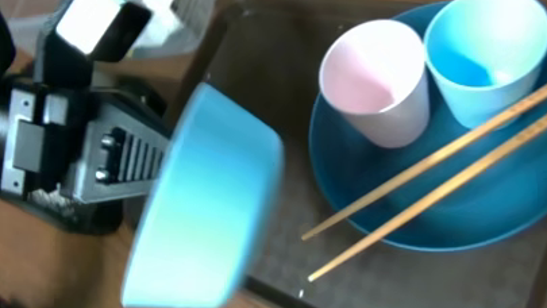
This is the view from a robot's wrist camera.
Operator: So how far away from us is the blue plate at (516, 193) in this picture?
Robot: Somewhere near 316 mm.
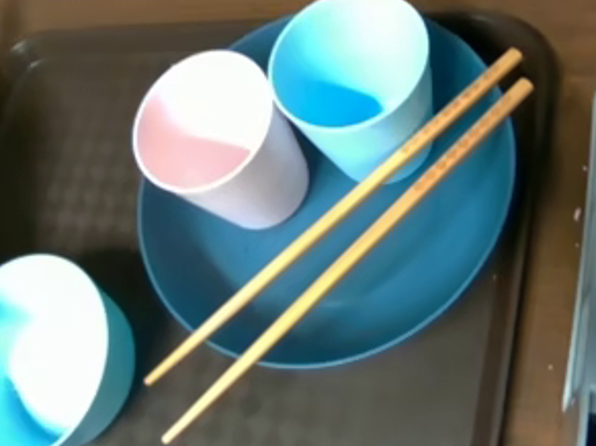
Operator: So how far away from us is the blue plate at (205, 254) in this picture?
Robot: Somewhere near 385 mm.
